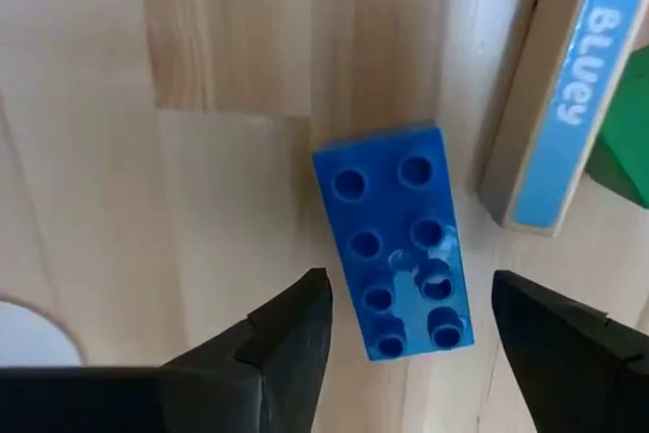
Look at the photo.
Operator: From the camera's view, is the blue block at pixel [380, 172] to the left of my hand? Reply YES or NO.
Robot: YES
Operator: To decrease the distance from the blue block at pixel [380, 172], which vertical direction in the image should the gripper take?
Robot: up
